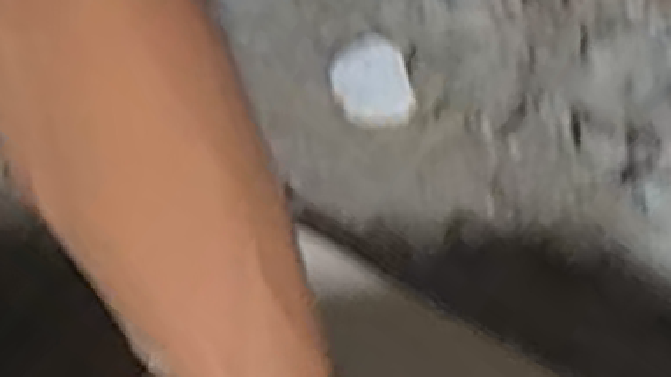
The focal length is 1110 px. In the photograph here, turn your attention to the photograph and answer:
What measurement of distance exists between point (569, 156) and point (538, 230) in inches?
1.84

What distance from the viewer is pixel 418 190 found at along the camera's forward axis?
56.1cm

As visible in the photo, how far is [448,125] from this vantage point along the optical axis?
57.8cm

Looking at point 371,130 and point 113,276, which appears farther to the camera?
point 371,130

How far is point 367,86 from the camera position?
58.3 centimetres

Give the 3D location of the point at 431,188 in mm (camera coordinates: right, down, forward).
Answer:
(49, 0, 563)

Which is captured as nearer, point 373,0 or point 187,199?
point 187,199

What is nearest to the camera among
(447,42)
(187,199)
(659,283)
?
(187,199)

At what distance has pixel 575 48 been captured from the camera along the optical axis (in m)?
0.610

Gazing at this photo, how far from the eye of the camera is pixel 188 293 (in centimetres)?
36.0

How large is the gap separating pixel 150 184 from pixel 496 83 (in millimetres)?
288

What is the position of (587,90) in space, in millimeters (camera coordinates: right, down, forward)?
(136, -53, 597)

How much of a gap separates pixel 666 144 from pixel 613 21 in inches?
3.10

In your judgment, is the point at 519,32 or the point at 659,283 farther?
the point at 519,32

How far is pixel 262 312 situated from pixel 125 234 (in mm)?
51

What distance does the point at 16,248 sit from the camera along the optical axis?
0.573 metres

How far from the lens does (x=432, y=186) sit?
1.848 feet

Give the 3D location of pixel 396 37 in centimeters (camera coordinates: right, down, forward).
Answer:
(3.3, -8.1, 59.7)

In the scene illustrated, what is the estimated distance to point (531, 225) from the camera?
55.7 cm

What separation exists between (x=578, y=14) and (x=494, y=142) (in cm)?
10.0

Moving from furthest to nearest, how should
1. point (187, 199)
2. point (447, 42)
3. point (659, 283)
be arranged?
point (447, 42) → point (659, 283) → point (187, 199)

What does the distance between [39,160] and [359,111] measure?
9.87 inches

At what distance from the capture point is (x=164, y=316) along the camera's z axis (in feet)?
1.198
